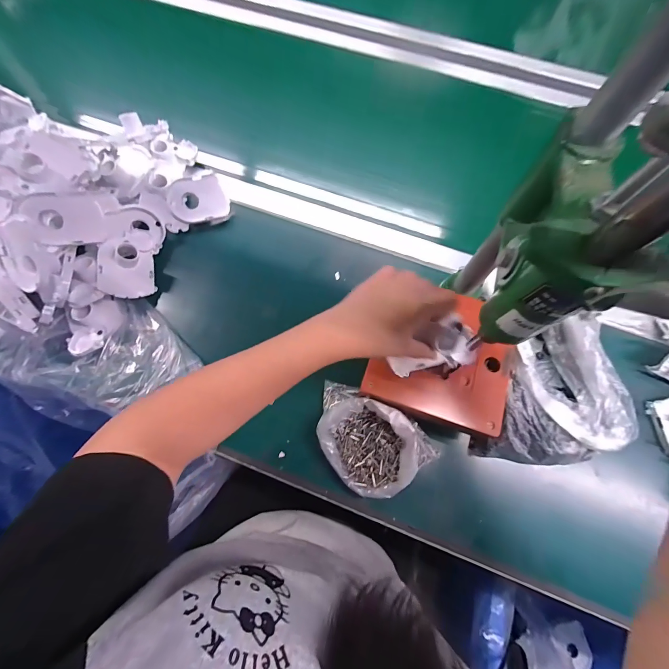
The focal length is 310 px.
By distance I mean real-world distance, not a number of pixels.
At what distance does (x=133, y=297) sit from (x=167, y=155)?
0.810 ft

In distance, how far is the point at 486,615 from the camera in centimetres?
45.5

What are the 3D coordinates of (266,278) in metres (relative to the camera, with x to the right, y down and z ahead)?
(-0.105, -0.086, 0.480)

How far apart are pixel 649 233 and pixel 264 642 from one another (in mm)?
327

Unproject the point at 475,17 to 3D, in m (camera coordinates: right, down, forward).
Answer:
(0.396, -0.892, 0.882)

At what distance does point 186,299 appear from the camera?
458 millimetres

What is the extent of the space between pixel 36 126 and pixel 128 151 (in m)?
0.170

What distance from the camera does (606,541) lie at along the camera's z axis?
0.343 metres

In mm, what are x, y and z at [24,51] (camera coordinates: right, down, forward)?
(-941, -859, 953)

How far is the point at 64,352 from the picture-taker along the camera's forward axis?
0.407 m

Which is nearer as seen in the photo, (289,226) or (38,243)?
(38,243)

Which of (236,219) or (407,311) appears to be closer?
(407,311)

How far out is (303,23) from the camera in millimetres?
743

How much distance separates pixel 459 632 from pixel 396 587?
33.2cm

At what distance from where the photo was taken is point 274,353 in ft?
0.935

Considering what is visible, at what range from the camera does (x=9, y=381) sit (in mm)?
399

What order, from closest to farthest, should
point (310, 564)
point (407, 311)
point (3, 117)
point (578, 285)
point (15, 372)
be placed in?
point (578, 285), point (407, 311), point (310, 564), point (15, 372), point (3, 117)

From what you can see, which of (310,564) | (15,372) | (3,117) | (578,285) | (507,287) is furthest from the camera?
(3,117)

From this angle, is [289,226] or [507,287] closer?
[507,287]

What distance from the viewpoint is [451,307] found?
298 millimetres

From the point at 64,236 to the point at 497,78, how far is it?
2.725 ft

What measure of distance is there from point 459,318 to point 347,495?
23.8 cm

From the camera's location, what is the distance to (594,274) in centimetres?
17.1
